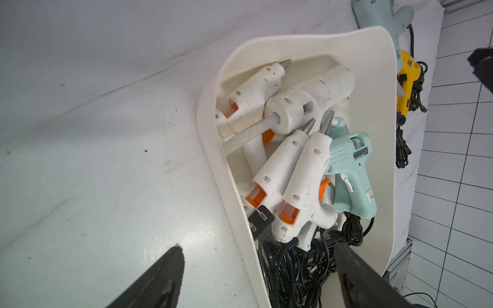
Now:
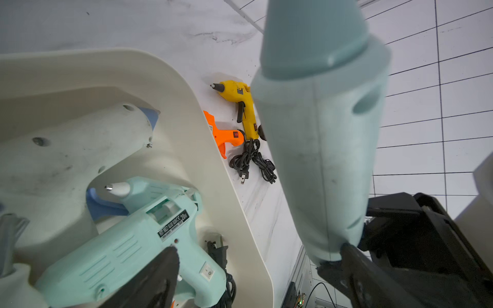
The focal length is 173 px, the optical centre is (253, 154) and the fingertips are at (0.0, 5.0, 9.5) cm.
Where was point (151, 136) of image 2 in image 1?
[351, 92]
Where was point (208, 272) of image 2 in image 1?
[371, 196]
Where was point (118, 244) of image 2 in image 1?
[340, 149]
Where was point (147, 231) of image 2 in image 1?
[350, 149]
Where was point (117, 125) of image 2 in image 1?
[345, 80]
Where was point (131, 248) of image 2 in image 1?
[343, 155]
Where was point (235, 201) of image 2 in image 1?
[392, 158]
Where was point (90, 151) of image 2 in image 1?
[336, 92]
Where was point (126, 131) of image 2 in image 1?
[347, 84]
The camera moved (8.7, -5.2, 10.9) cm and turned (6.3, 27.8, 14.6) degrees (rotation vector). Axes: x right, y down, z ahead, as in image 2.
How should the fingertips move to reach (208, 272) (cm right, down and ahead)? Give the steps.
Match in image 1: (371, 196)
Lens distortion: small
Corrected for the turn = (371, 196) rotated by (-6.3, -27.8, -14.6) degrees = (282, 190)
Parallax in y = 190 − 272 = -82 px
Pixels from centre = 190 − 154 = 36 px
Depth = (focal length × move down − pixels from centre × move ahead) ÷ parallax = (173 × (-5.2) − 36 × 10.9) ÷ (-82) = (-899.6 − 392.4) ÷ (-82) = -1292 ÷ (-82) = 15.8 cm
Right of the camera ≈ -4.0 cm
Down from the camera ≈ 10.2 cm
Offset = (right, down, depth) − fingertips = (-4.0, 10.2, 15.8) − (0.0, 5.0, 9.5) = (-4.0, 5.2, 6.3) cm
Between the fingers? no
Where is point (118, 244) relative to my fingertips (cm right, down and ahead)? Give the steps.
Match in image 1: (340, 149)
Lens distortion: small
Corrected for the turn = (340, 149) rotated by (-6.3, -27.8, -14.6) degrees = (249, 158)
Parallax in x = 249 − 118 = 131 px
Pixels from centre = 249 − 253 = -4 px
Depth = (focal length × move right − pixels from centre × move ahead) ÷ parallax = (173 × 8.7 − (-4) × 10.9) ÷ 131 = (1505.1 − (-43.6)) ÷ 131 = 1548.7 ÷ 131 = 11.8 cm
Right of the camera ≈ -9.2 cm
Down from the camera ≈ 5.8 cm
Offset = (right, down, depth) − fingertips = (-9.2, 5.8, 11.8) − (0.0, 5.0, 9.5) = (-9.2, 0.8, 2.3) cm
Between the fingers? no
